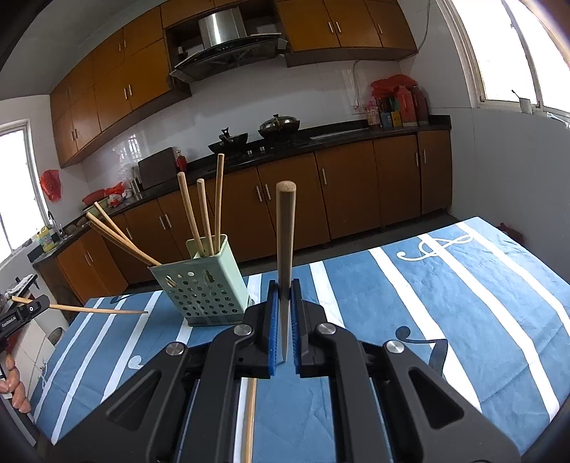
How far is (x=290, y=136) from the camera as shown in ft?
4.950

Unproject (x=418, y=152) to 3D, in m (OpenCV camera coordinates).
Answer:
(0.977, -0.577, 1.322)

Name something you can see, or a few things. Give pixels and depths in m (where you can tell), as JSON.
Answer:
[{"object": "pale green perforated holder", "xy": [201, 281], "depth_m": 0.302}, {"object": "loose chopstick", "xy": [249, 420]}]

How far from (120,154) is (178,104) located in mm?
845

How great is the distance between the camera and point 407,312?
279 millimetres

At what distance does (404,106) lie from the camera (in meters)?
1.353

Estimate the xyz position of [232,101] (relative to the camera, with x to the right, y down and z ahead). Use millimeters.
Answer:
(-456, -1123, 1631)

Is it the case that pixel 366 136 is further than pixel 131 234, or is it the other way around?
pixel 131 234

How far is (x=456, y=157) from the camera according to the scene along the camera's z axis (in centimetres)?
127.8

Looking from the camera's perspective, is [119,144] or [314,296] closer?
[314,296]

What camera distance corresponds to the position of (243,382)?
240 mm

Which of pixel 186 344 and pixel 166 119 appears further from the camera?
pixel 166 119

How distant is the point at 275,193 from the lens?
142.8 centimetres

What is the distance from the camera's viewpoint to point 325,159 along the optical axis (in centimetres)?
134.6

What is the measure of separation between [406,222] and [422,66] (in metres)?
1.426

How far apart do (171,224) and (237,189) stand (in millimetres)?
575

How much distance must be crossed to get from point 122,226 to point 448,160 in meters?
2.706

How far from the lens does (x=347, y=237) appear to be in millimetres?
1691
